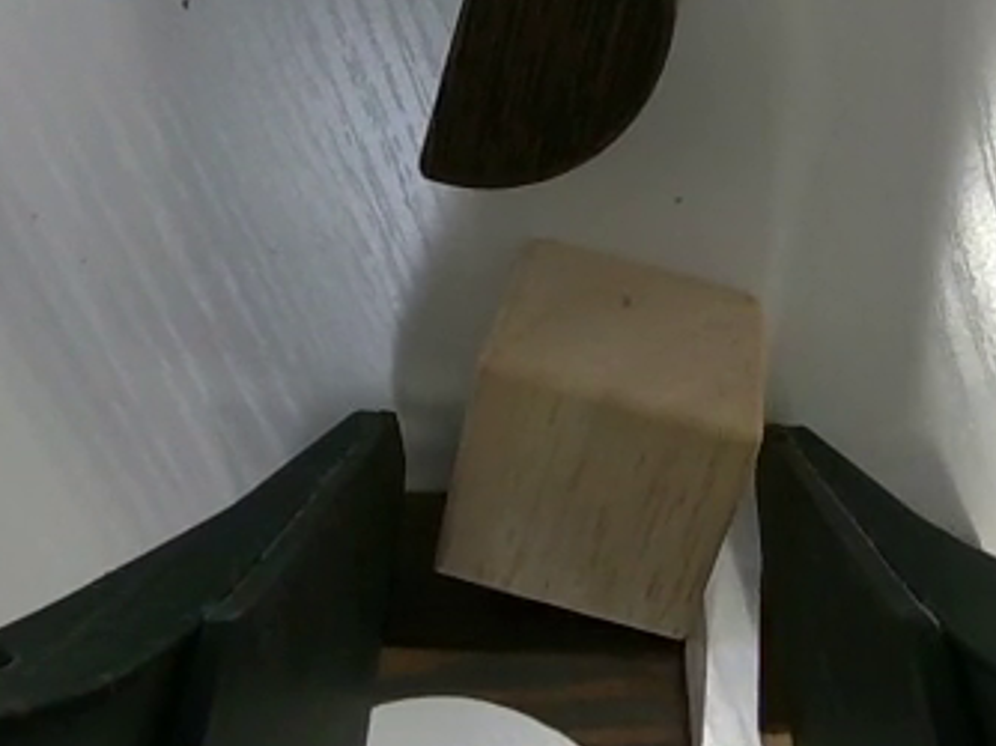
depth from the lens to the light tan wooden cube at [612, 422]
11.8 centimeters
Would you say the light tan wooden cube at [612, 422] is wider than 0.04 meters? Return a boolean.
False
